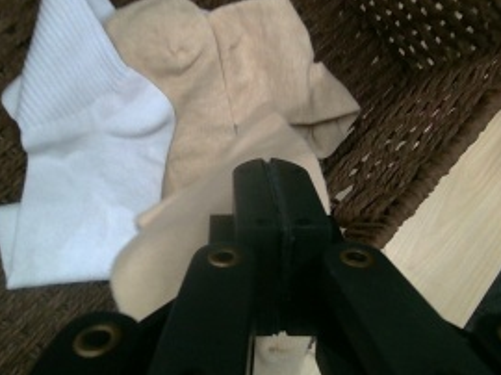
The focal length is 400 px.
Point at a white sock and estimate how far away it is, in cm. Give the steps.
Location: (93, 116)
Edges: (12, 116), (173, 126)
Apparent size = √((173 − 12)² + (126 − 116)²) = 161 px
Actual size ≈ 8.9 cm
Depth = focal length × actual size / apparent size = 400 × 8.9 / 161 = 22.1 cm
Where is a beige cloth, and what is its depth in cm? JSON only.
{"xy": [223, 58], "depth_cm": 25.1}
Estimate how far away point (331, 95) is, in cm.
26.6
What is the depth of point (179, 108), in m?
0.25
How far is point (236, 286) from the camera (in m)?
0.07
